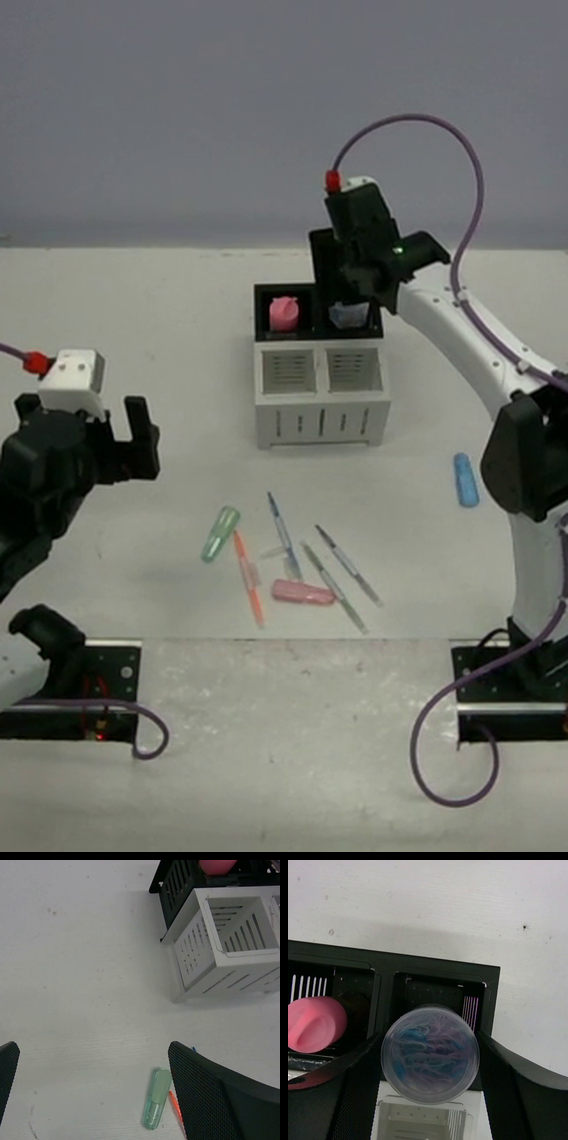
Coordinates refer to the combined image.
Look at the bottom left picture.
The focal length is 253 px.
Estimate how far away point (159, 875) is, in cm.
41.4
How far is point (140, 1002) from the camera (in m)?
0.396
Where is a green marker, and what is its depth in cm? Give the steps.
Position in the image: (155, 1099)
Edge pixels: (149, 1129), (164, 1067)
Span in the image = sqrt((164 - 149)^2 + (1129 - 1067)^2) = 64 px
Physical span ≈ 8.6 cm
Depth = focal length * physical span / span in the image = 253 * 8.6 / 64 = 34.0 cm
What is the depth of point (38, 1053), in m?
0.358
